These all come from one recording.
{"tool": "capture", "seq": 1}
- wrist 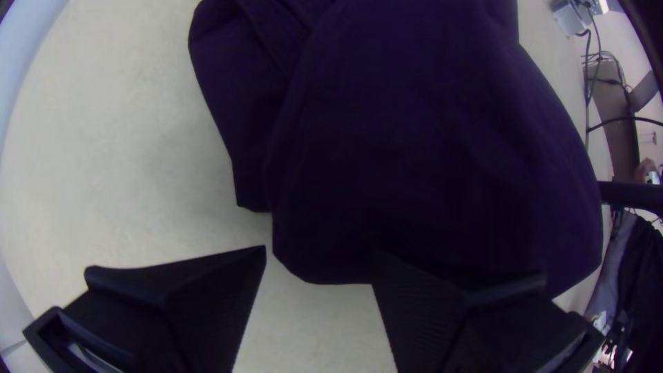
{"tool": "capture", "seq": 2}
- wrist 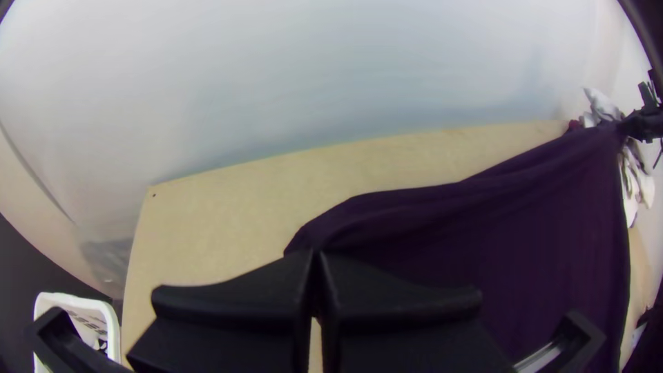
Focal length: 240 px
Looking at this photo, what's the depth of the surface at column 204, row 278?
~27.0 cm
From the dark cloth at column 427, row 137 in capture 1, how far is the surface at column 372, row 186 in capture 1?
~4.0 cm
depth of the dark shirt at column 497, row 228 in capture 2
~26.1 cm
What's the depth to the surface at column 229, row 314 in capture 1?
~7.5 cm
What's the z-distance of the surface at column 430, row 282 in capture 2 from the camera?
~23.7 cm
